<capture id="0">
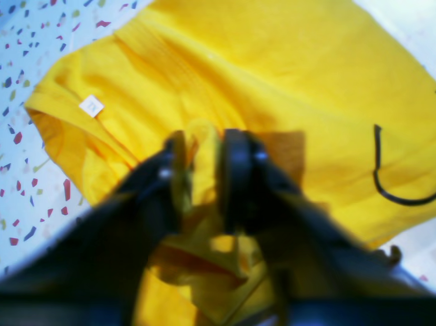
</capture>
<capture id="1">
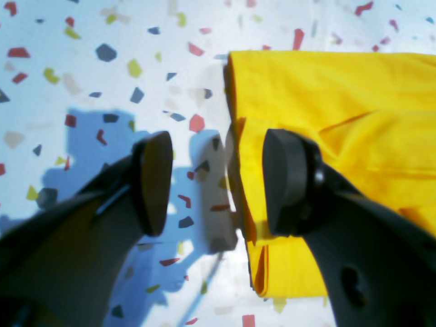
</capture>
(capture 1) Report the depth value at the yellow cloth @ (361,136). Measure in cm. 18.8 centimeters
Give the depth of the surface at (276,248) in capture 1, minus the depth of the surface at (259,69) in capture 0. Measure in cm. 4.3 centimeters
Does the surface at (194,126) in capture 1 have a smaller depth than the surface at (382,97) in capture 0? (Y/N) N
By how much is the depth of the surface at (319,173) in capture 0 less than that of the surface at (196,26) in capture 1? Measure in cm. 8.1 centimeters
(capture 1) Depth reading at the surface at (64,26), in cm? 18.2 centimeters
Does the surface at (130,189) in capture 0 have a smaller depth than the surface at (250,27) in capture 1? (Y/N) Y
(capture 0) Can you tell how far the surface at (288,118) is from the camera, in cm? 11.9 centimeters
